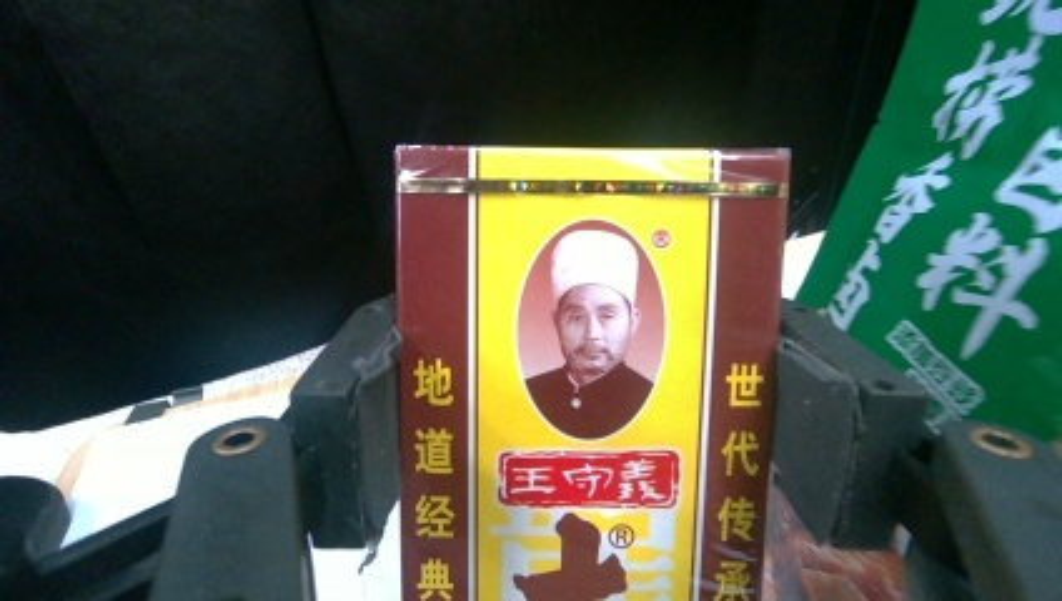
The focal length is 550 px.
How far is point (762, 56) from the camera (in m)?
1.119
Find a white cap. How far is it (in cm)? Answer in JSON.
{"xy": [594, 256], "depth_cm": 8.2}
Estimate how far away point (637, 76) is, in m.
1.105
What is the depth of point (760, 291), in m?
0.083
